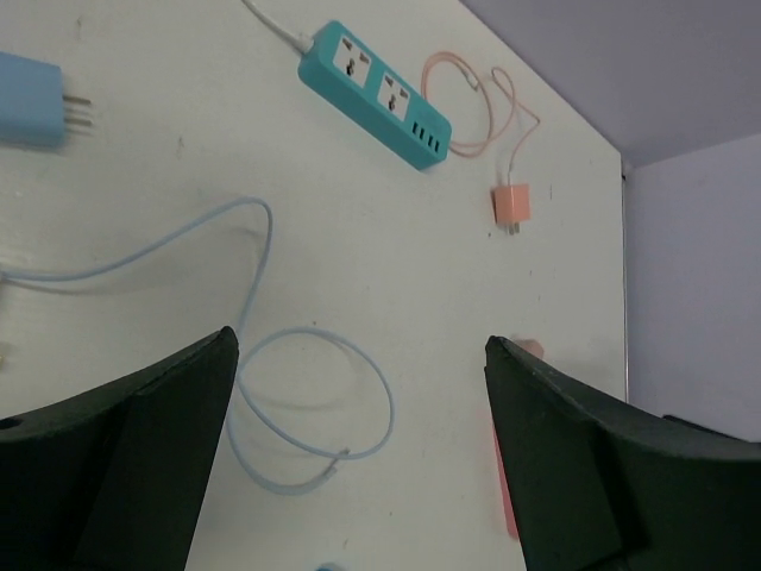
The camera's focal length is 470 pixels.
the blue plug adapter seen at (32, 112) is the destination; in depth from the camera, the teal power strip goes closer
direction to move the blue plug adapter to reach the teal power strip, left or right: right
